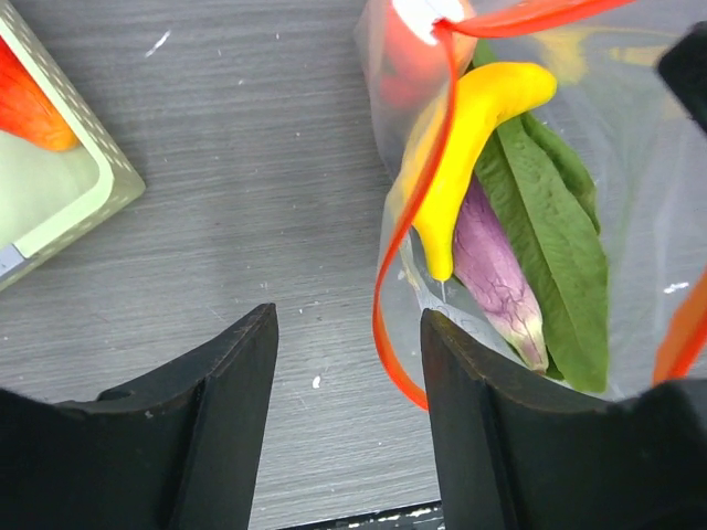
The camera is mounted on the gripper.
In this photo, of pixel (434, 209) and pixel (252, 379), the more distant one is pixel (434, 209).
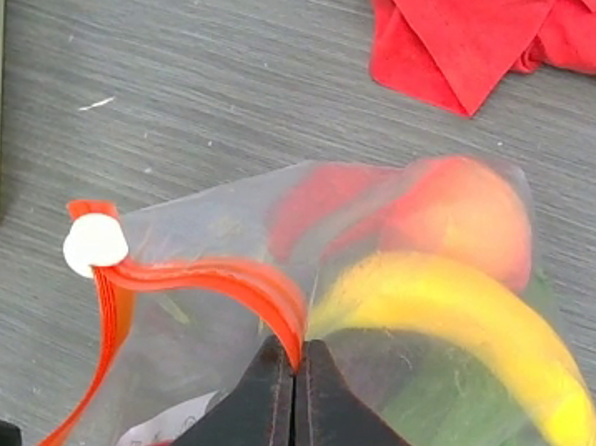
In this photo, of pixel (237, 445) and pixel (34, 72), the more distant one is pixel (34, 72).
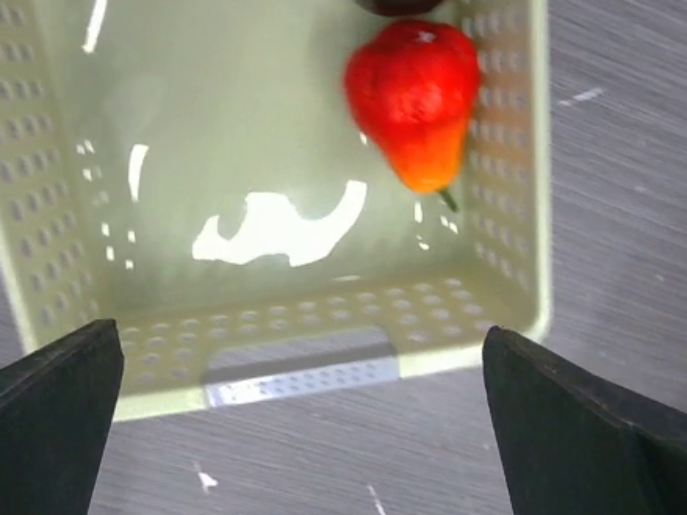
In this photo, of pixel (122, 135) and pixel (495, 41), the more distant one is pixel (122, 135).
